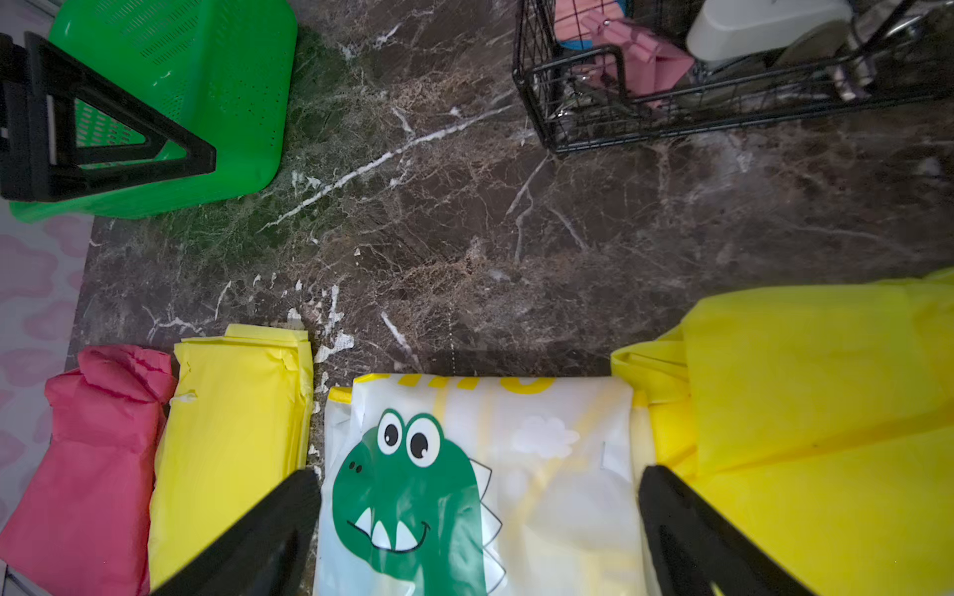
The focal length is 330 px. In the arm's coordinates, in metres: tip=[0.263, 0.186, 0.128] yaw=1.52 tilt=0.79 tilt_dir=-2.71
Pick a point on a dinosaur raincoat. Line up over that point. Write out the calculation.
Dinosaur raincoat: pixel (542, 465)
Spot straight below the gripper: (542, 442)
Error right in the image ≈ 0.000 m
Error up in the image ≈ -0.010 m
Image right, in the arm's axes = (cos(yaw), sin(yaw)) = (cos(1.52), sin(1.52)) = (0.051, 0.999)
Image up, in the arm's axes = (-sin(yaw), cos(yaw)) = (-0.999, 0.051)
Move = error right * image right + error up * image up = 0.000 * (0.051, 0.999) + (-0.010) * (-0.999, 0.051) = (0.010, -0.001) m
Goal = tip + move = (0.263, 0.186) + (0.010, -0.001) = (0.273, 0.185) m
Distance to move = sqrt(0.010^2 + (-0.001)^2) = 0.010 m
Lined up before moving (within 0.02 m)? 0.010 < 0.02, so yes
